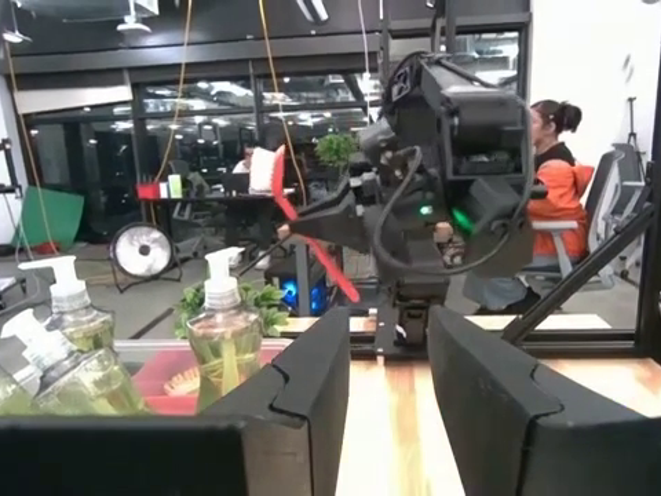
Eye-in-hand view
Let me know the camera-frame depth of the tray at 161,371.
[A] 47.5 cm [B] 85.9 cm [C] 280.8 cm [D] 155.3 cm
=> [A] 47.5 cm
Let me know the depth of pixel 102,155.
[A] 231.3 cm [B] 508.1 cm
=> [B] 508.1 cm
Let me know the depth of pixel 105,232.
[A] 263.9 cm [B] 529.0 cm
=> [B] 529.0 cm
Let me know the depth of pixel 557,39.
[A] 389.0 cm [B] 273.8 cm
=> [A] 389.0 cm
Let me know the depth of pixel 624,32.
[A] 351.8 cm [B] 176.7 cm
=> [A] 351.8 cm
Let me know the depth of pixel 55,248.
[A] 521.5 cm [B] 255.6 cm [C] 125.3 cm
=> [A] 521.5 cm
